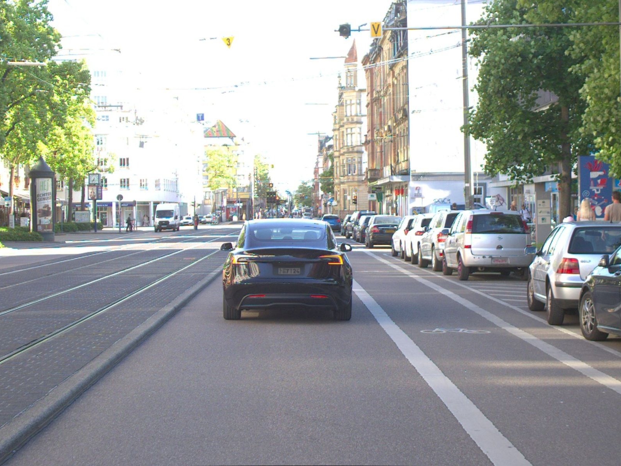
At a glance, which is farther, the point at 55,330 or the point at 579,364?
the point at 55,330

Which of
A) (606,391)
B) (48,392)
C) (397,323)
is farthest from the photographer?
(397,323)

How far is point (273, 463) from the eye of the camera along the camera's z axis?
849 centimetres

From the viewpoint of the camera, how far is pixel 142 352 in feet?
48.0

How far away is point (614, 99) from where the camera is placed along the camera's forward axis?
3419 cm

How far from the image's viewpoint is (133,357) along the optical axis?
46.1ft

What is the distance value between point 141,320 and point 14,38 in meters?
58.0

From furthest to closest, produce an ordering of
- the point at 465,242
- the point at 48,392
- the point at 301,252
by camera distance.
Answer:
the point at 465,242 > the point at 301,252 > the point at 48,392

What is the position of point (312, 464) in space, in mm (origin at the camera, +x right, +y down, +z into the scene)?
(12, 1470, 8516)

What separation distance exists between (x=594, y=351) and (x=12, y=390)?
722 centimetres

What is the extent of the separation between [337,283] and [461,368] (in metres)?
4.23

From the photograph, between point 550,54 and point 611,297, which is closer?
point 611,297

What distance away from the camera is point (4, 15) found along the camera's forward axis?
69.5 meters

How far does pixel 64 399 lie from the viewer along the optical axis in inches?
422

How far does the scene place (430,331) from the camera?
1809cm

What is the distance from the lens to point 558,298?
18.9 m

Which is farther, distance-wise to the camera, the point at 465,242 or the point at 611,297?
the point at 465,242

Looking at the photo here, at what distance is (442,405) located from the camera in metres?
11.1

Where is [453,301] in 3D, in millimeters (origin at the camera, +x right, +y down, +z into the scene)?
(2586, 1233, 24083)

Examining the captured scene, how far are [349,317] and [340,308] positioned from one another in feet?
1.81

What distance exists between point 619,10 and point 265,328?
18160 millimetres

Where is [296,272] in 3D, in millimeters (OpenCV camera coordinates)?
(-193, 528, 17870)

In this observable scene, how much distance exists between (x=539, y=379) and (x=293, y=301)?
5430 millimetres
